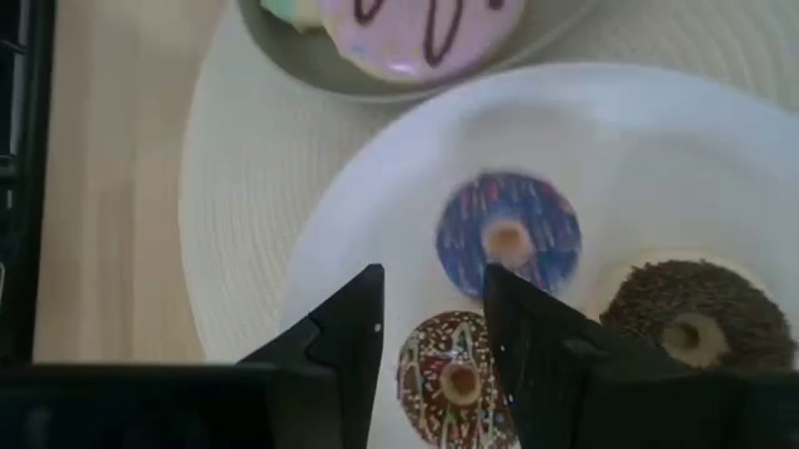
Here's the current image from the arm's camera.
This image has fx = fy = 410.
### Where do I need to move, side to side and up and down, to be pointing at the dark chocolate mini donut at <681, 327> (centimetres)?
7.0 centimetres to the right / 1.3 centimetres down

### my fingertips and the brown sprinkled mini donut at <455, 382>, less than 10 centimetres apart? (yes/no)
yes

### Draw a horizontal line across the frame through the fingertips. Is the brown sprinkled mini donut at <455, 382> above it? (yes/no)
no

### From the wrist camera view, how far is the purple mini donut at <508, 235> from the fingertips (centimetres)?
approximately 4.2 centimetres

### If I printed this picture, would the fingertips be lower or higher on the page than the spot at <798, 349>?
higher

